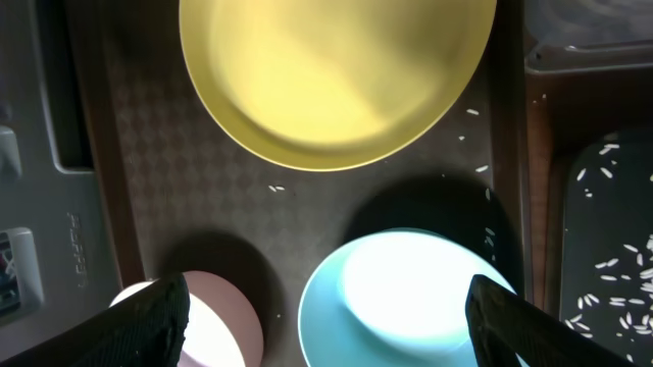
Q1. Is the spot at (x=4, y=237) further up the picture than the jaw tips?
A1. Yes.

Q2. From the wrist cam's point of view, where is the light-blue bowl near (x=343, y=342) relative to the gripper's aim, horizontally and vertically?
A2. Shift it 1.2cm right and 11.1cm down.

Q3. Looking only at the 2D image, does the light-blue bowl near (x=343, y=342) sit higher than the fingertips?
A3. No.

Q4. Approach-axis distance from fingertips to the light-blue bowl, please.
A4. Close to 7.9cm.

